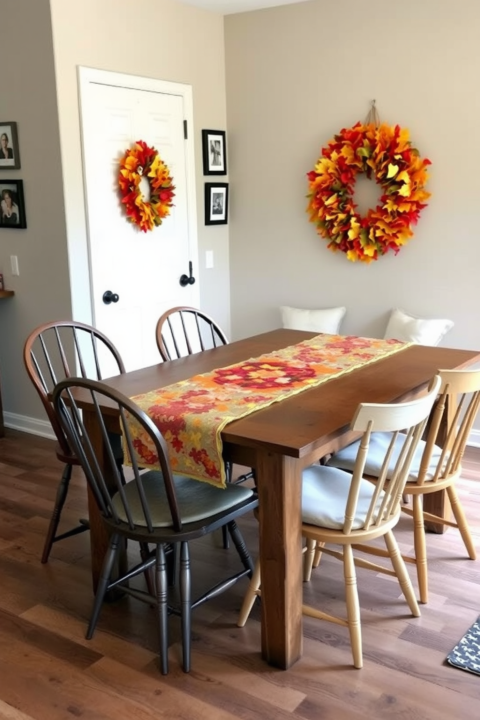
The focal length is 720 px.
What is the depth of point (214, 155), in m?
4.773
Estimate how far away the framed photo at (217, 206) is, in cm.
485.5
